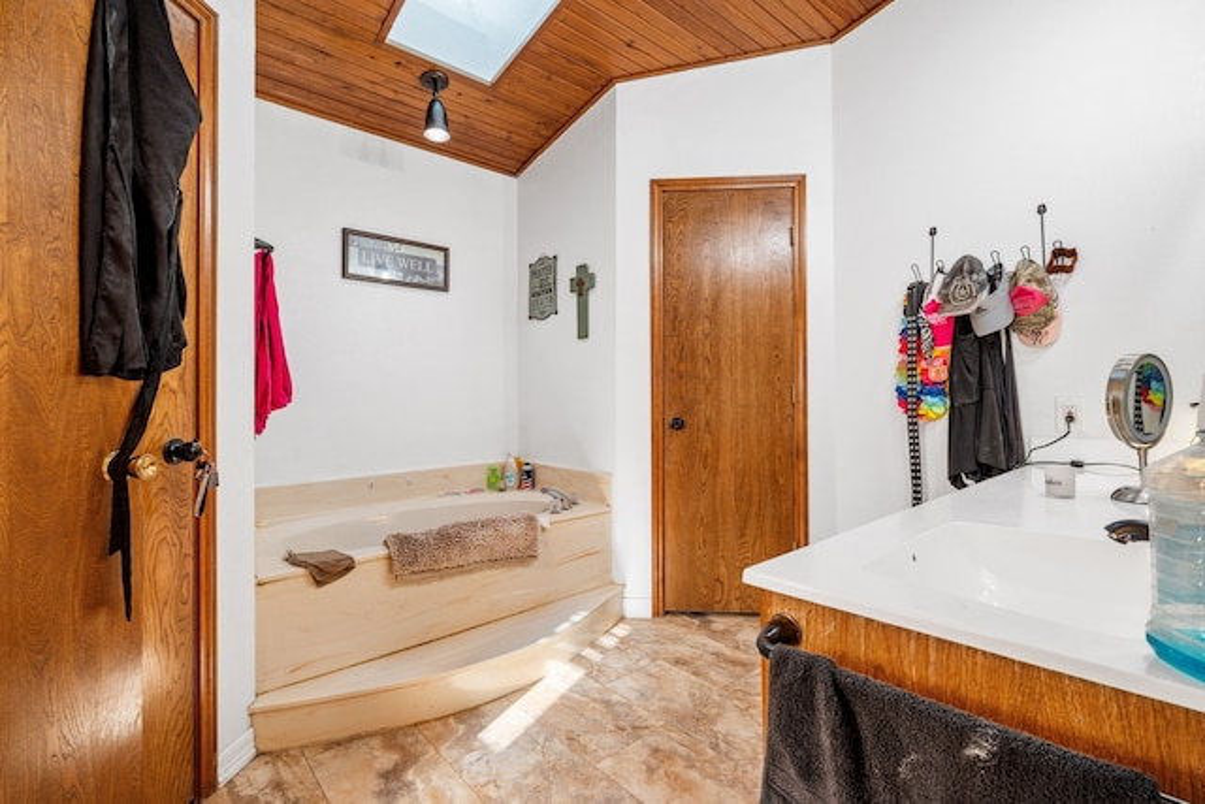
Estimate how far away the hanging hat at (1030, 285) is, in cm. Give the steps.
Opposite edges: (1033, 260), (1033, 347)
Actual span ≈ 28.2 cm
Apparent span = 347 - 260 = 87 px
Focal length ≈ 560 px
Distance = focal length * actual span / apparent span = 560 * 28.2 / 87 = 181.5 cm
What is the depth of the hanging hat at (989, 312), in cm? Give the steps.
Opposite edges: (971, 323), (1010, 289)
Actual span ≈ 17.2 cm
Apparent span = sqrt((1010 - 971)^2 + (323 - 289)^2) = 52 px
Distance = focal length * actual span / apparent span = 560 * 17.2 / 52 = 185.2 cm
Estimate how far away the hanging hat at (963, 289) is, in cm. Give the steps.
Opposite edges: (963, 255), (963, 315)
Actual span ≈ 20.3 cm
Apparent span = 315 - 255 = 60 px
Distance = focal length * actual span / apparent span = 560 * 20.3 / 60 = 189.5 cm
